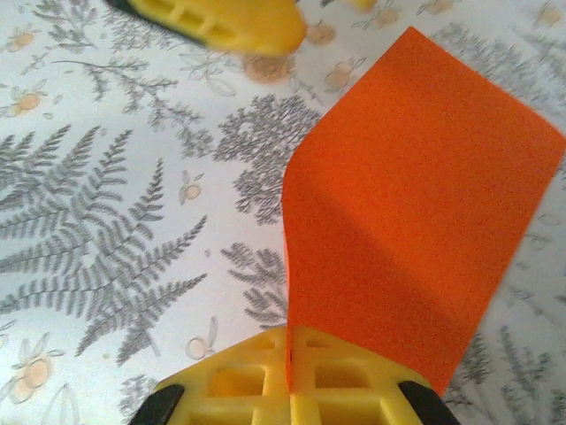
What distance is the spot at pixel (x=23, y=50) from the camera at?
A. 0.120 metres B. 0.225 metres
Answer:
B. 0.225 metres
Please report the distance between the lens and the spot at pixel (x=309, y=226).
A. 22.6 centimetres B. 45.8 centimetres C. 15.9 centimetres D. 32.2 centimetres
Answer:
C. 15.9 centimetres
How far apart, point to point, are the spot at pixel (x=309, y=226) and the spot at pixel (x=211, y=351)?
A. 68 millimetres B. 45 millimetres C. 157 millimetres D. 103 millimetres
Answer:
A. 68 millimetres
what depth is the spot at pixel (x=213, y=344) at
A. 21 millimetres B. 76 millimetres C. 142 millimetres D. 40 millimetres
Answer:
C. 142 millimetres
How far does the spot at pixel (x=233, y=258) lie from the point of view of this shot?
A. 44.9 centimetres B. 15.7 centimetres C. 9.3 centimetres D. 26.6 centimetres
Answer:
B. 15.7 centimetres
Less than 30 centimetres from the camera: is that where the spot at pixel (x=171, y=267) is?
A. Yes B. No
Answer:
A. Yes
